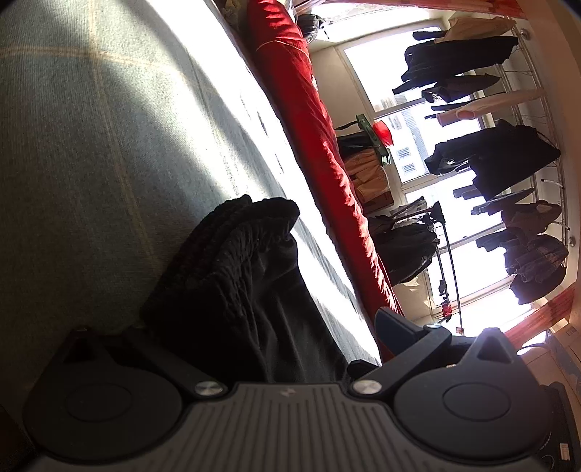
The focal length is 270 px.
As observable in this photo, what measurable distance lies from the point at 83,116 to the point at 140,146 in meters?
0.038

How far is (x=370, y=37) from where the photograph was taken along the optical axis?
6.517 ft

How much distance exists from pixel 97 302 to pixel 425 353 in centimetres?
11.3

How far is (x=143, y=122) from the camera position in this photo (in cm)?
12.4

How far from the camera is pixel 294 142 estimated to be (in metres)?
0.743

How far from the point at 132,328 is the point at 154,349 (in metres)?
0.020

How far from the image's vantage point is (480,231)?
2439 mm

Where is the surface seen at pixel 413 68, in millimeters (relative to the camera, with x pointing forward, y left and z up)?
(1577, -962, 1344)

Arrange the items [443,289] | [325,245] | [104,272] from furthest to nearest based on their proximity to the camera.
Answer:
[443,289], [325,245], [104,272]

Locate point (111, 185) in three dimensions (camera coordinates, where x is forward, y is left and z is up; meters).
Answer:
(0.097, 0.076, 0.025)

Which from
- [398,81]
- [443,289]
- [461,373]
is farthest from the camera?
[443,289]

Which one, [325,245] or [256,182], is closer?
[256,182]

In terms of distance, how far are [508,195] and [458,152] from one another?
0.752 m

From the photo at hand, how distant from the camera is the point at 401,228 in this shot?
2.086 meters

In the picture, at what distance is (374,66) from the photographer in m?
2.086

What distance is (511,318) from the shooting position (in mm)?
2102

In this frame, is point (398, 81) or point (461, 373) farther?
point (398, 81)

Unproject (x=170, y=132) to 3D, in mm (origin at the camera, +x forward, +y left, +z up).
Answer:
(148, 73, 70)

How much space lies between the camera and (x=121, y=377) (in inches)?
2.25

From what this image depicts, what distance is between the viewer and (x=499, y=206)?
1.789 m

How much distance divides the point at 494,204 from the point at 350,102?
1.604 m

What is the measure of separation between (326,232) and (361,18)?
2040 mm

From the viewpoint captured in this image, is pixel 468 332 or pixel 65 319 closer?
pixel 65 319
